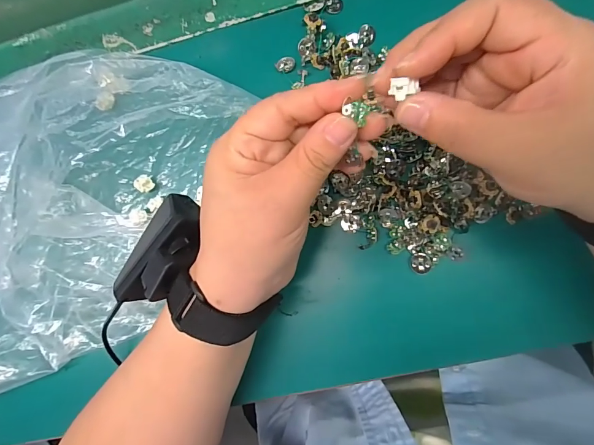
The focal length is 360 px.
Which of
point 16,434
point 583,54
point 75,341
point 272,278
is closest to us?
point 583,54

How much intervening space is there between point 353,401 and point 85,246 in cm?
26.3

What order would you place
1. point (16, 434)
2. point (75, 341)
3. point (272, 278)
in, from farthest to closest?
point (16, 434) > point (75, 341) > point (272, 278)

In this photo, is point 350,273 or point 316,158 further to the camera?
point 350,273

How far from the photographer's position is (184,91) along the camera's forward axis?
0.249 metres

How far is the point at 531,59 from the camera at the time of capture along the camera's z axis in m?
0.132

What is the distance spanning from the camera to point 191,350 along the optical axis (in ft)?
0.673

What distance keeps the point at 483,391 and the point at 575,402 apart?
0.058 meters

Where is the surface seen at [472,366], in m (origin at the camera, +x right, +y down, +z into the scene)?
(0.148, 0.122, 0.304)

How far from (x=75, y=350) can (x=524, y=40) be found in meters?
0.367

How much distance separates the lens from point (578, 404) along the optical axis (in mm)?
252

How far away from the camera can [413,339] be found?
1.115ft

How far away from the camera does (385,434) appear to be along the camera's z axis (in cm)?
24.6

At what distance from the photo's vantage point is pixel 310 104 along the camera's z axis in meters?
0.163

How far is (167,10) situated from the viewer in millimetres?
303

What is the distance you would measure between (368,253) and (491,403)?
149mm

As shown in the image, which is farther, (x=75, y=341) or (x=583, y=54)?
(x=75, y=341)

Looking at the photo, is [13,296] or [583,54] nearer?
[583,54]

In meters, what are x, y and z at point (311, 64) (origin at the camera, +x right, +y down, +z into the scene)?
(0.012, -0.128, 0.281)

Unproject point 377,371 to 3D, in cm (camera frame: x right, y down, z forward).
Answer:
(7.7, 14.1, 34.3)

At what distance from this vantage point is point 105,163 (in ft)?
0.990

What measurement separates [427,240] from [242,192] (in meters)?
0.159

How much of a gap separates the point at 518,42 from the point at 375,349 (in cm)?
28.6
